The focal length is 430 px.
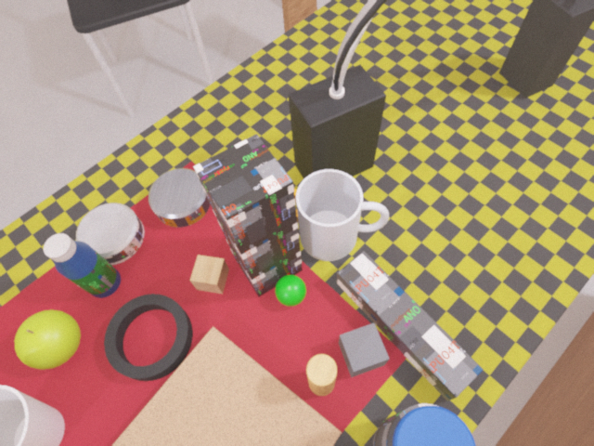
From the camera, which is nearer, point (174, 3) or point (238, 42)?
point (174, 3)

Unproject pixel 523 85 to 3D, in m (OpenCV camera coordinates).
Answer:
(0.368, -0.224, 0.694)

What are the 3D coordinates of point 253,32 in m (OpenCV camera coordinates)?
(-0.215, -0.951, 2.132)

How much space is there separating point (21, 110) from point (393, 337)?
6.903 ft

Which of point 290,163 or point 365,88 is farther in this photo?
point 290,163

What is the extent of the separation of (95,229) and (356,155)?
377mm

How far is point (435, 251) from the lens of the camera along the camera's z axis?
1.924 feet

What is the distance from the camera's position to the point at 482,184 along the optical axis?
63.2cm

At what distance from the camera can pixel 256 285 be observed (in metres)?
0.532

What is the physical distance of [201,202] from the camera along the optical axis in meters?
0.604

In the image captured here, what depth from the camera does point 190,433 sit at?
1.564 ft

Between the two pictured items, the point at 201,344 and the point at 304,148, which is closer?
the point at 201,344

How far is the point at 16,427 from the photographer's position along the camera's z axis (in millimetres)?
502

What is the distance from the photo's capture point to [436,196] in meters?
0.627

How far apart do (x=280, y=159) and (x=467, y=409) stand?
0.425m

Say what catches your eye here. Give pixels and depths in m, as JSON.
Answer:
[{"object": "bottle", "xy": [83, 266], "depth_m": 0.505}, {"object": "block", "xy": [363, 349], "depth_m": 0.487}, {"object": "can", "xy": [111, 231], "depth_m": 0.586}]

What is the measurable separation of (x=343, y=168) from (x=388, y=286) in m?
0.186

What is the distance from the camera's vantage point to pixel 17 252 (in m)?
0.619
